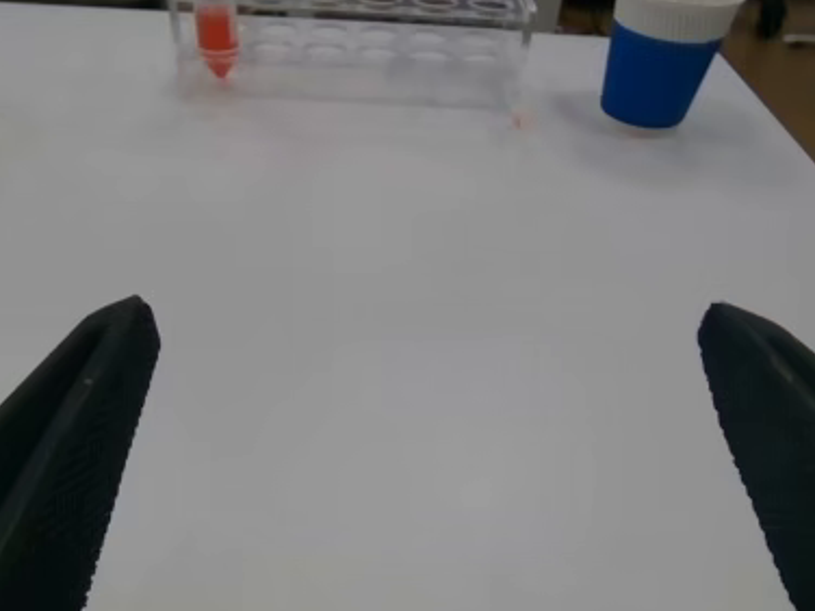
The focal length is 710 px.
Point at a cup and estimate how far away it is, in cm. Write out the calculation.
Position in the image: (677, 3)
Edges: (609, 40), (714, 55)
Apparent size = √((714 − 609)² + (55 − 40)²) = 106 px
Real size ≈ 6.6 cm
Distance = focal length × real size ÷ apparent size = 710 × 6.6 ÷ 106 = 44.2 cm
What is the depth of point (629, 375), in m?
0.320
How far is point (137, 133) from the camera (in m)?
0.459
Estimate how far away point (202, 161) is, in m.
0.436
